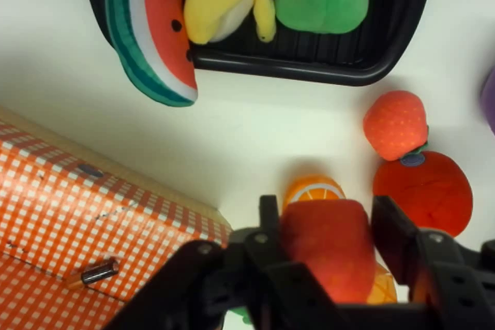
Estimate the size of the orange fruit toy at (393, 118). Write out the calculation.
Physical size ~ 5.2 cm
Endpoints: (381, 96), (411, 151)
Apparent size = sqrt((411 - 381)**2 + (151 - 96)**2) = 63 px
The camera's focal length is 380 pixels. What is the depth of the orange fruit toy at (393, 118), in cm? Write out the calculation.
Depth = focal length * physical size / apparent size = 380 * 5.2 / 63 = 31.4 cm
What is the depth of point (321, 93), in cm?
33.9
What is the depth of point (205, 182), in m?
0.360
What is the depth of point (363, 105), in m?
0.345
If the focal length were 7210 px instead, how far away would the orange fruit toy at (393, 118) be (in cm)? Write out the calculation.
Depth = focal length * physical size / apparent size = 7210 * 5.2 / 63 = 595.1 cm
